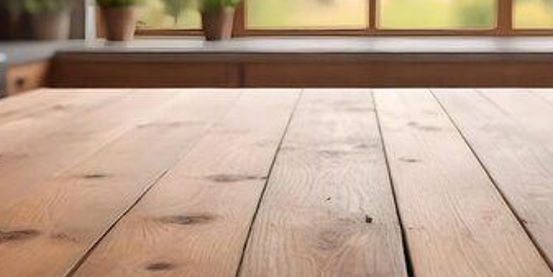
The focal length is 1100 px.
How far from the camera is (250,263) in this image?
91cm

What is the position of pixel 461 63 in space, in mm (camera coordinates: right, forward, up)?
(693, 4088, 282)

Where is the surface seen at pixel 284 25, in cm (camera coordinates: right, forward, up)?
(4, 505, 52)

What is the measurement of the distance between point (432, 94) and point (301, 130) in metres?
0.71

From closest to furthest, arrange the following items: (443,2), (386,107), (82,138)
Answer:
(82,138), (386,107), (443,2)

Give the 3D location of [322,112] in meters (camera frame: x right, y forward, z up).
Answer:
(0.09, 2.05, 0.05)

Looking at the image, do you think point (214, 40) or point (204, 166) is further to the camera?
point (214, 40)

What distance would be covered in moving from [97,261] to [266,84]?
3.31 meters

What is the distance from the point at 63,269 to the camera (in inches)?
35.2

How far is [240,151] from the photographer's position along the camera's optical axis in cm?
154

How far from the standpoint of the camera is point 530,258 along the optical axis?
908 millimetres

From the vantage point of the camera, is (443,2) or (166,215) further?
(443,2)

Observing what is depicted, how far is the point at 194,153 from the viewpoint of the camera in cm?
152

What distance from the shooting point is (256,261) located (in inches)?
35.9

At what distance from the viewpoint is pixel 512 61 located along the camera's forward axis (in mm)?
4066

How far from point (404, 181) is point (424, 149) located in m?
0.26

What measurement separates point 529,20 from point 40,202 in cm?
407

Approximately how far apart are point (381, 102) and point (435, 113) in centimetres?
24

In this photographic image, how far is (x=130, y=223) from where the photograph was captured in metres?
1.07

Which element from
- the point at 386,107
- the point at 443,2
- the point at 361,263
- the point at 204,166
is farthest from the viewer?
the point at 443,2

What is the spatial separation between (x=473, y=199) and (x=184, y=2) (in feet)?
13.1

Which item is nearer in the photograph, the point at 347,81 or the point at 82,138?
the point at 82,138

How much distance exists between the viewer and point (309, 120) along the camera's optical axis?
192cm
